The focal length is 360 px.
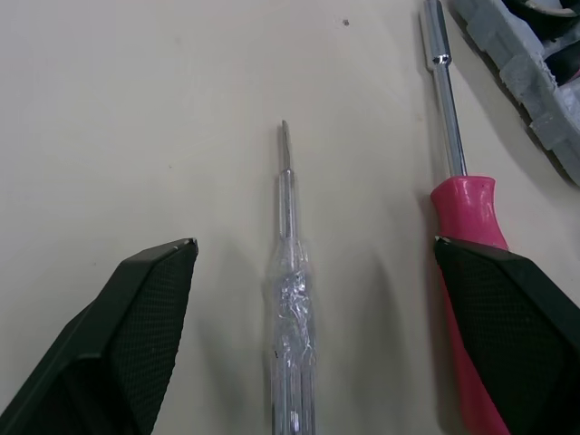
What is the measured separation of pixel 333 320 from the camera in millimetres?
122

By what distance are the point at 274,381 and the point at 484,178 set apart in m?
0.096

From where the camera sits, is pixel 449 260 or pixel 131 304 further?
pixel 449 260

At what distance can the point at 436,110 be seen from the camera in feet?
0.487

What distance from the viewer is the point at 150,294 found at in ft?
0.230

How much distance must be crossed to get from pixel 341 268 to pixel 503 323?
6.3 cm

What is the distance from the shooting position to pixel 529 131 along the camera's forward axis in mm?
144

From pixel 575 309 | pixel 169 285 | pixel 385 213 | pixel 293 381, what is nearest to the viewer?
pixel 575 309

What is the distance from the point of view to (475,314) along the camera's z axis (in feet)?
0.263

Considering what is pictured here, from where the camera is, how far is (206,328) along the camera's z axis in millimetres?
122

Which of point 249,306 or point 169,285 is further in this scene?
point 249,306

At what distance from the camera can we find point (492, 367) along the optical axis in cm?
7.4

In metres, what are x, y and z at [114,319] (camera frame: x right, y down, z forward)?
(-0.029, 0.017, 0.060)

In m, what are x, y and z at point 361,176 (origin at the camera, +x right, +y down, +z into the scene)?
(0.029, -0.016, 0.139)

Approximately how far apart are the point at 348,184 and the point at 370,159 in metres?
0.014

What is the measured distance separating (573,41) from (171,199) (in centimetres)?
16.6

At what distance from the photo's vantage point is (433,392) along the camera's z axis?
0.115m
